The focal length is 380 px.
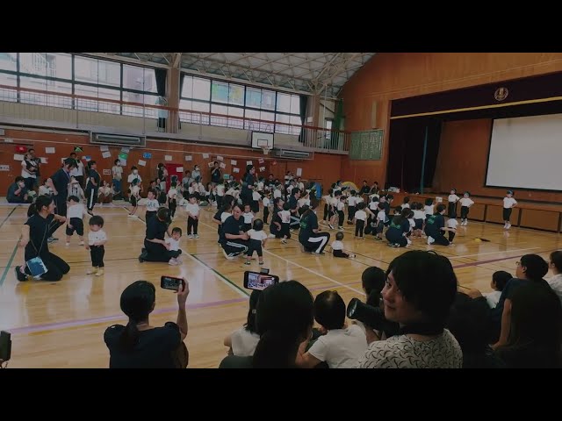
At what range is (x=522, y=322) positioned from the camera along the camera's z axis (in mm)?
2105

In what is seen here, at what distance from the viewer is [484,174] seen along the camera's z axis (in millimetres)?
15562

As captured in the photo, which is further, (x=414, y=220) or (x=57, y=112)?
(x=57, y=112)

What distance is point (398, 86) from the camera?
1648cm

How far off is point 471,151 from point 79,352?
54.7 feet

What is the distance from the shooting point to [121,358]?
1781 mm

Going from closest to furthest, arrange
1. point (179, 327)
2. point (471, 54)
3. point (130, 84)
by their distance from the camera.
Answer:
point (179, 327) → point (471, 54) → point (130, 84)

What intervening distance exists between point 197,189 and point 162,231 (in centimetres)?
772

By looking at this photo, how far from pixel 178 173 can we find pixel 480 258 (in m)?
11.9

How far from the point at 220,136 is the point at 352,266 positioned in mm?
12199

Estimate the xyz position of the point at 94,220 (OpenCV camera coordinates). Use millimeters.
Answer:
(-2433, 132, 4988)

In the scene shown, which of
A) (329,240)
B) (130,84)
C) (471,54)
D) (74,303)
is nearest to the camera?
(74,303)

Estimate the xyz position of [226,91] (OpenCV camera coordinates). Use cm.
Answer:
(-260, -564, 1812)

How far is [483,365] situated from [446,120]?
16.5 metres

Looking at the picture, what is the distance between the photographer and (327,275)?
5.72m

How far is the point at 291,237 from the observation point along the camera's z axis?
8.84m

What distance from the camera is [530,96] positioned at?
38.7ft

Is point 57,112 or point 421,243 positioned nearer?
point 421,243

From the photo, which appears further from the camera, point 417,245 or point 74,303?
point 417,245

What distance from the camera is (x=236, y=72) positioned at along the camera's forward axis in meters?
18.0

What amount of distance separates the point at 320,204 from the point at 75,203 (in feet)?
38.2

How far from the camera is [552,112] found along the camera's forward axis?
12562 millimetres

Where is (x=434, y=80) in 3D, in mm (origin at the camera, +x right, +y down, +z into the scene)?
(5919, -5037, 14781)
